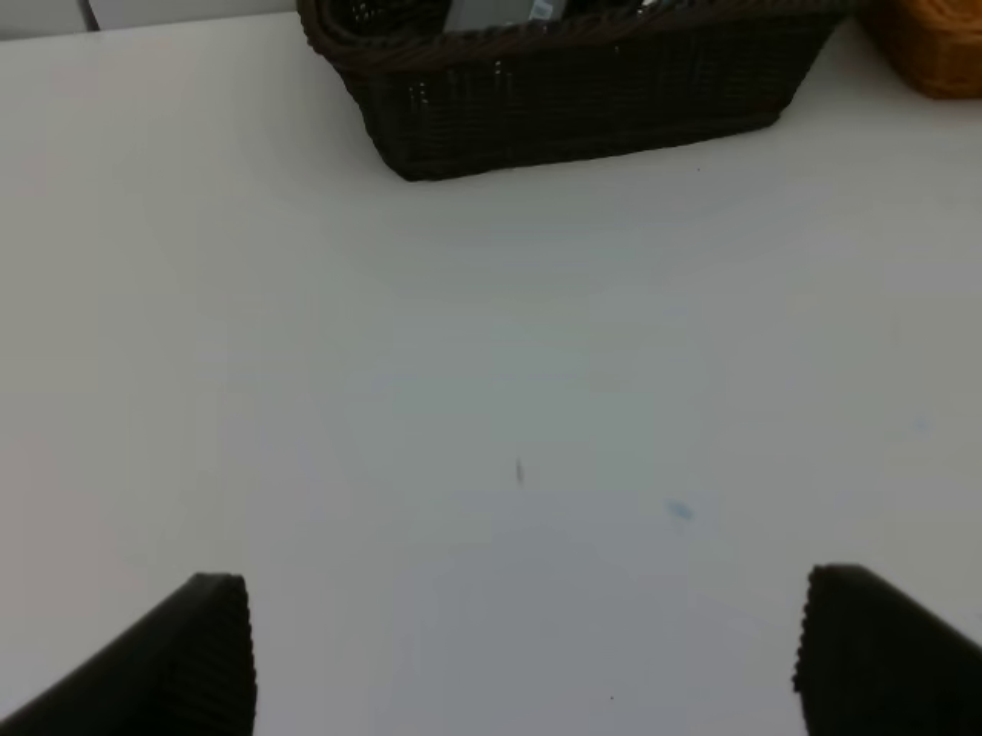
What left-right shift would put the TCP in line with the dark basket at (605,80)? 0.057m right
Report the distance the dark basket at (605,80) lies ahead of the fingertips along the gripper's heading. 0.430m
Seen from my wrist camera, is the dark basket at (605,80) above or below my line, and how far? 0.023m up
